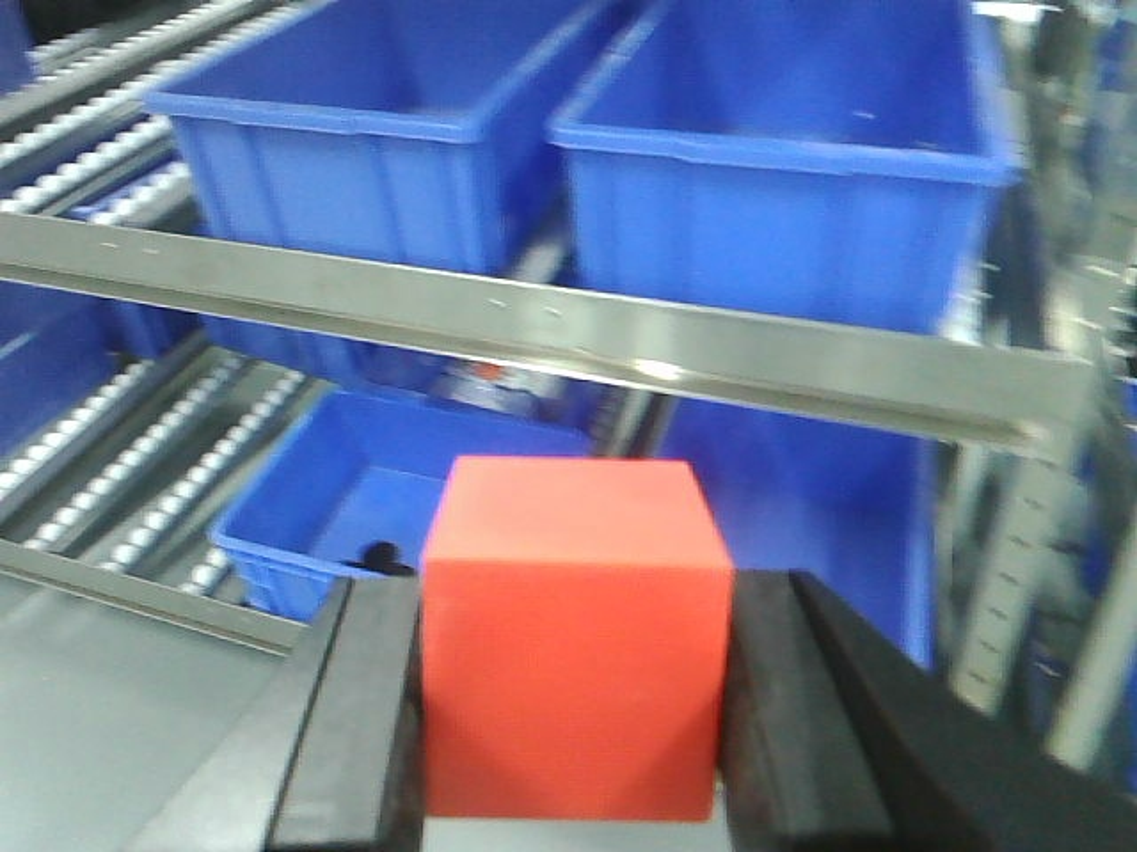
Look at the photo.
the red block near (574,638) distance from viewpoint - 0.099 meters
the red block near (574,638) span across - 0.035 meters
